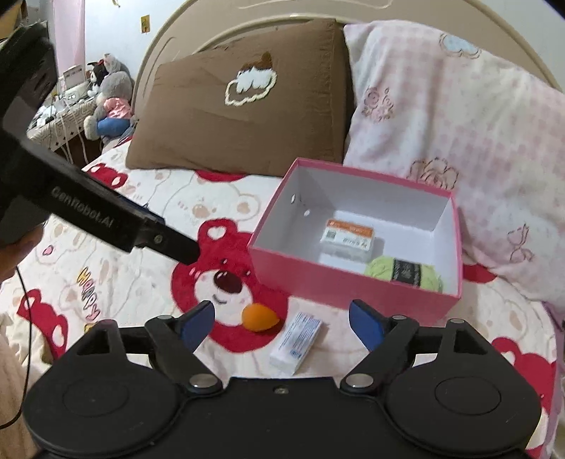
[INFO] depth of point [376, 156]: 46.8 centimetres
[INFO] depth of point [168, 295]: 40.3 centimetres
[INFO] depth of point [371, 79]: 41.0 centimetres
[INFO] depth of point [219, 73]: 56.2 centimetres
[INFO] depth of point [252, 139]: 54.8 centimetres
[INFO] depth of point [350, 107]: 50.6 centimetres
